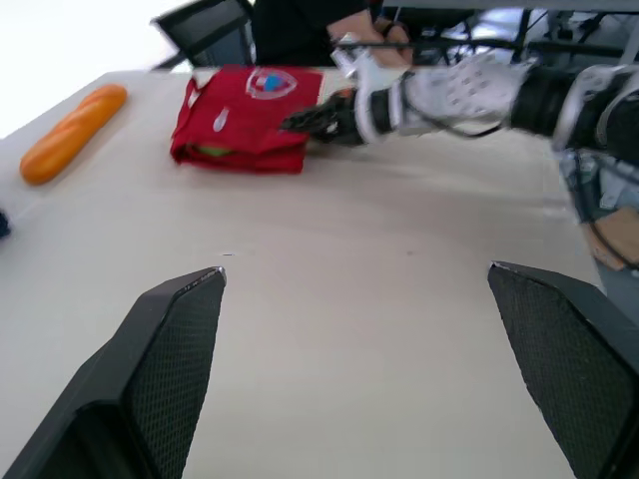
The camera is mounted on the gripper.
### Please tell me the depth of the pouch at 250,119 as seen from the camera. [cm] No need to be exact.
about 48 centimeters

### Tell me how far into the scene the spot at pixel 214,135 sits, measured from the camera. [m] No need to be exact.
about 0.46 meters

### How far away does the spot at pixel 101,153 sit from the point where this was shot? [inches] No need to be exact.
about 21 inches

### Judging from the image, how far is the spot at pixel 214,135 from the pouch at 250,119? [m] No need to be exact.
about 0.05 meters

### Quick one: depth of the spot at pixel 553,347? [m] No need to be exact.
about 0.08 meters

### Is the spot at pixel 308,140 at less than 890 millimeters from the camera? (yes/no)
yes

